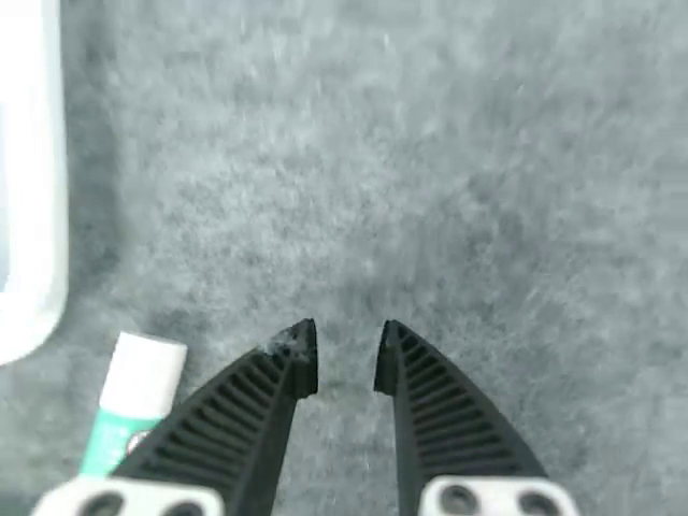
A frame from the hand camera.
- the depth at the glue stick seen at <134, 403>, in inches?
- approximately 5.8 inches
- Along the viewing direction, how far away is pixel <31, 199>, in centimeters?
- approximately 17.1 centimeters
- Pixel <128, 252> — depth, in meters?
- approximately 0.172 meters
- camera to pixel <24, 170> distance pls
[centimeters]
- approximately 17.2 centimeters
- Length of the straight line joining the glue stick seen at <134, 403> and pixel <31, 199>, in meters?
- approximately 0.084 meters
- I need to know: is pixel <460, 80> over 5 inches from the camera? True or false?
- true
